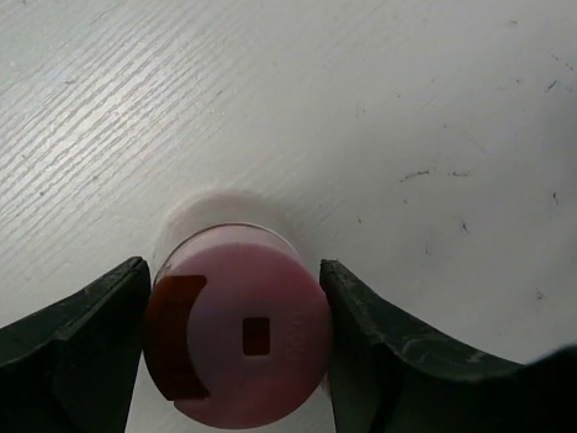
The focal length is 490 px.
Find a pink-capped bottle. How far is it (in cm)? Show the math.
Pixel: (237, 342)
Edge pixels: (151, 300), (330, 326)
Size in pixels = sqrt((330 - 151)^2 + (326 - 300)^2) = 181 px
Physical size ≈ 4.4 cm
Distance from the camera = focal length * physical size / size in pixels = 490 * 4.4 / 181 = 11.9 cm
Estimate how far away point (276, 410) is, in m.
0.118
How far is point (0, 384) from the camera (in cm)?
6.4
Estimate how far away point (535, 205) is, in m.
0.241
